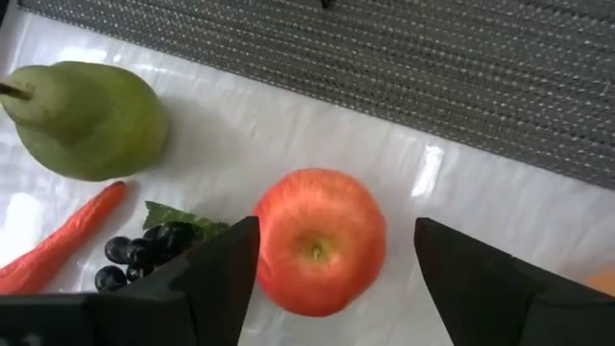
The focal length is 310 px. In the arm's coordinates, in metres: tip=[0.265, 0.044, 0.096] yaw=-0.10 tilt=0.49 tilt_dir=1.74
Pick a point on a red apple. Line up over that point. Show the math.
Red apple: at (320, 239)
Spot straight below the gripper: (342, 226)
Error right in the image ≈ -0.010 m
Error up in the image ≈ -0.006 m
Image right, in the arm's axes = (cos(yaw), sin(yaw)) = (cos(-0.10), sin(-0.10)) = (0.995, -0.100)
Image up, in the arm's axes = (-sin(yaw), cos(yaw)) = (0.100, 0.995)
Move = error right × image right + error up × image up = -0.010 × (0.995, -0.100) + (-0.006) × (0.100, 0.995) = (-0.011, -0.005) m
New position = tip + move = (0.265, 0.044) + (-0.011, -0.005) = (0.254, 0.039) m
Length of the move = √((-0.011)² + (-0.005)²) = 0.012 m
Lined up before moving (within 0.02 m)? 0.012 < 0.02, so yes
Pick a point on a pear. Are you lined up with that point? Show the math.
Pear: at (86, 121)
Spot straight below the gripper: (342, 226)
Error right in the image ≈ -0.134 m
Error up in the image ≈ 0.054 m
Image right, in the arm's axes = (cos(yaw), sin(yaw)) = (cos(-0.10), sin(-0.10)) = (0.995, -0.100)
Image up, in the arm's axes = (-sin(yaw), cos(yaw)) = (0.100, 0.995)
Move = error right × image right + error up × image up = -0.134 × (0.995, -0.100) + 0.054 × (0.100, 0.995) = (-0.128, 0.067) m
New position = tip + move = (0.265, 0.044) + (-0.128, 0.067) = (0.137, 0.111) m
Length of the move = √((-0.128)² + 0.067²) = 0.144 m
Lined up (within 0.02 m)? 0.144 ≥ 0.02, so no
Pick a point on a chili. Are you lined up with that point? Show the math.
Chili: at (58, 244)
Spot straight below the gripper: (342, 226)
Error right in the image ≈ -0.199 m
Error up in the image ≈ -0.016 m
Image right, in the arm's axes = (cos(yaw), sin(yaw)) = (cos(-0.10), sin(-0.10)) = (0.995, -0.100)
Image up, in the arm's axes = (-sin(yaw), cos(yaw)) = (0.100, 0.995)
Move = error right × image right + error up × image up = -0.199 × (0.995, -0.100) + (-0.016) × (0.100, 0.995) = (-0.200, 0.004) m
New position = tip + move = (0.265, 0.044) + (-0.200, 0.004) = (0.065, 0.048) m
Length of the move = √((-0.200)² + 0.004²) = 0.200 m
Lined up (within 0.02 m)? 0.200 ≥ 0.02, so no
